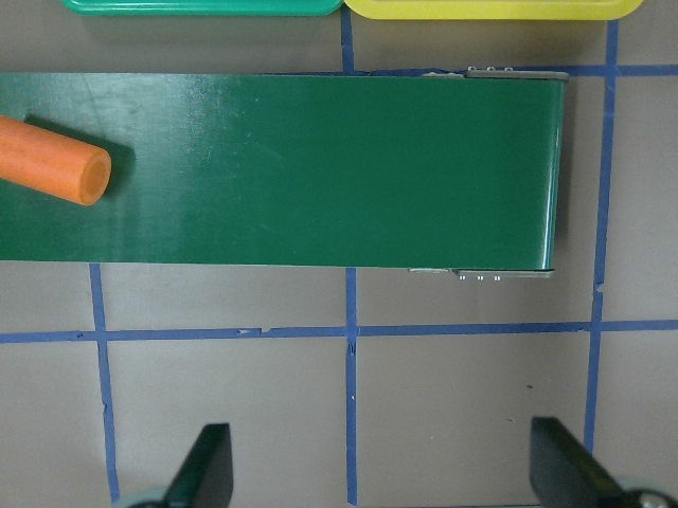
[request] Let me know whether the point at column 485, row 443 is farther from the camera than 0.9 m.
[reply] no
[request] Measure the straight-line distance from the point at column 485, row 443 to the point at column 194, row 82.
[reply] around 0.437 m
[request] In this photo, does the point at column 293, row 305 lie less than 0.83 m from the point the shot was taken from?
[reply] yes
[request] camera-to-point at column 245, row 397 minus camera-to-point at column 404, row 138?
[reply] around 0.108 m
[request] How far is the point at column 194, row 82 from where the picture was taken?
[reply] around 0.384 m
[request] Find the depth of the point at column 518, row 428.
[reply] around 0.500 m
